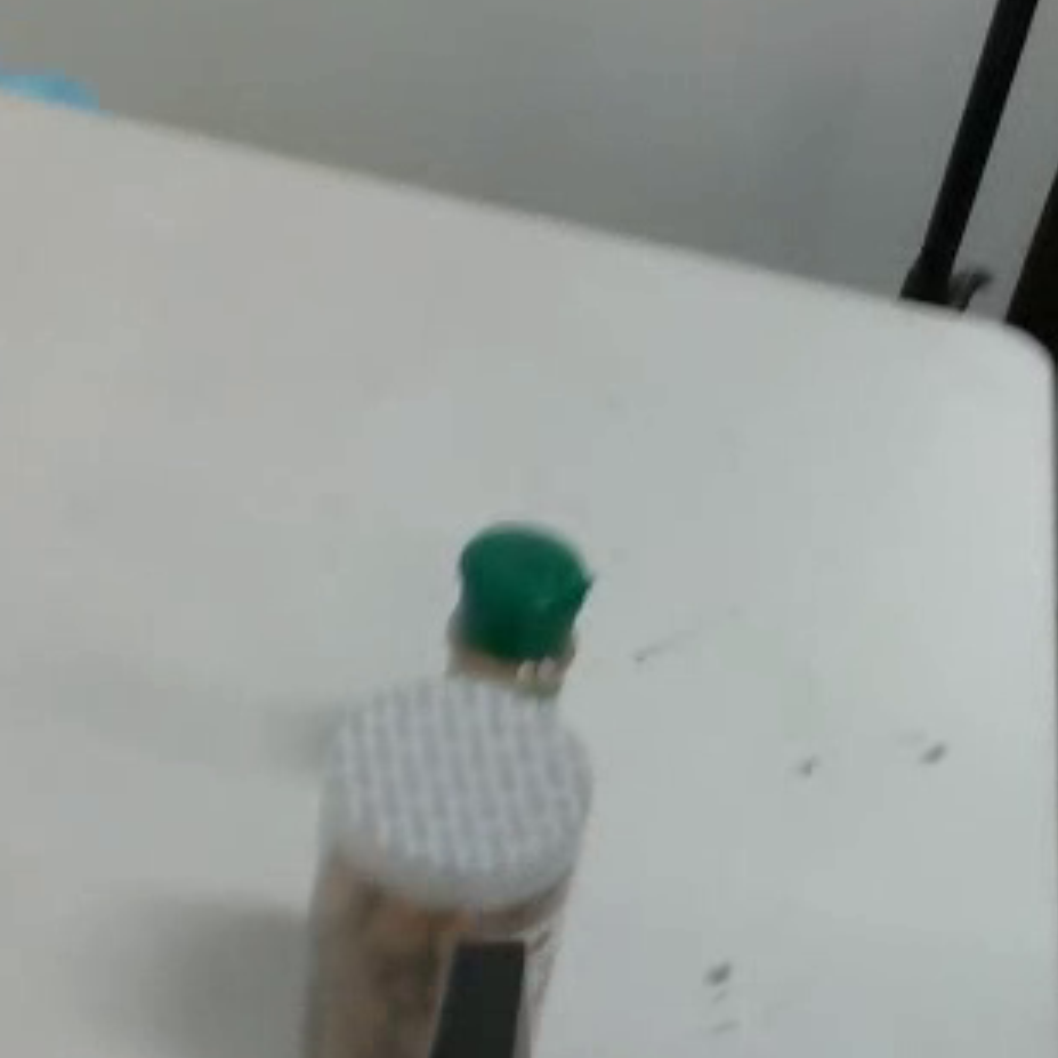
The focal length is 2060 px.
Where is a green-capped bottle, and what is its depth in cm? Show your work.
Pixel: (522, 597)
Endpoints: (462, 593), (572, 619)
Span in the image = √((572 - 462)² + (619 - 593)²) = 113 px
Physical span ≈ 3.2 cm
Depth = focal length · physical span / span in the image = 2060 · 3.2 / 113 = 58.3 cm
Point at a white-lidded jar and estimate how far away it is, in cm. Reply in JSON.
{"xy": [443, 878], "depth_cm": 47.9}
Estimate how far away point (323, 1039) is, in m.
0.546
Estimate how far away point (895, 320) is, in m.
0.908
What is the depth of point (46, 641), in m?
0.671
